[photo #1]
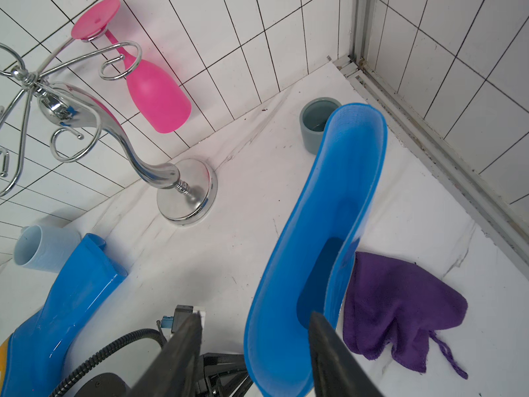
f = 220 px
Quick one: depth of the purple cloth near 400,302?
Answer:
29.5 centimetres
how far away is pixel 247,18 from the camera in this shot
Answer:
40.0 centimetres
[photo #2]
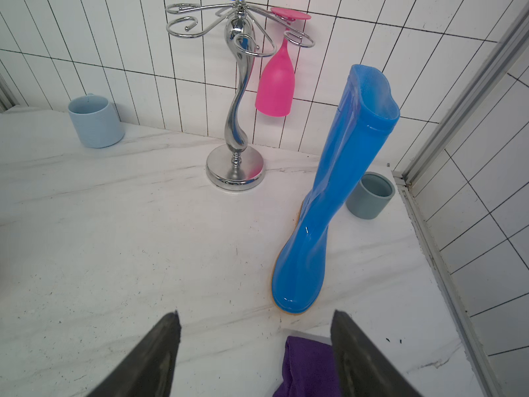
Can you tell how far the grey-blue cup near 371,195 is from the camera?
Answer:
46.1 centimetres
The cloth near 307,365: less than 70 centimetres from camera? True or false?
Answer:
true
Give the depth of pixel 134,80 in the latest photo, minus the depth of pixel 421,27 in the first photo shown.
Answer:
19.6 centimetres
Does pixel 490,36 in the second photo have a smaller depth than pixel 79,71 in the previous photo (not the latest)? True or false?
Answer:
false
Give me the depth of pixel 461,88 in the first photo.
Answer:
35.6 centimetres
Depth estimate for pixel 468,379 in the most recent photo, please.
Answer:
33.2 centimetres
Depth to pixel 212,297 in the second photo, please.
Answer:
36.2 centimetres
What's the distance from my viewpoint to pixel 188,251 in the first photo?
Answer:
46.0 centimetres
